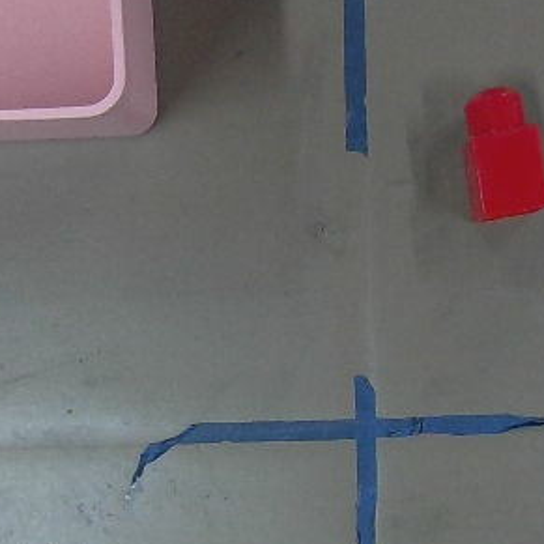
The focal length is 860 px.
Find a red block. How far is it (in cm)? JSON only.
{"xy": [505, 152], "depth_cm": 38.7}
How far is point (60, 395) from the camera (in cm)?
43.1
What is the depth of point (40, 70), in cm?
41.2
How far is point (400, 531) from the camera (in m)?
0.438
